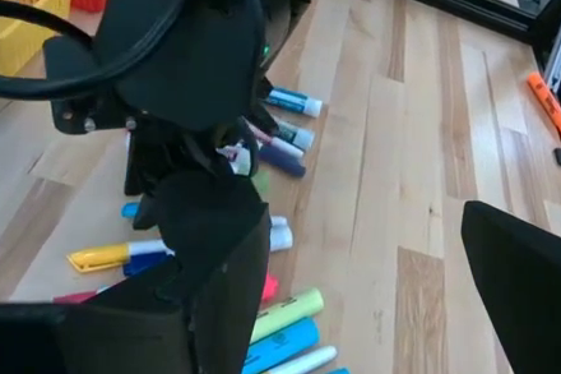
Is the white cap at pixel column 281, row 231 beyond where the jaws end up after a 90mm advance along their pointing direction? yes
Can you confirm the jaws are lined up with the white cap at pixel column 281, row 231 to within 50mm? no
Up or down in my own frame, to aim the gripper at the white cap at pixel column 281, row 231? down
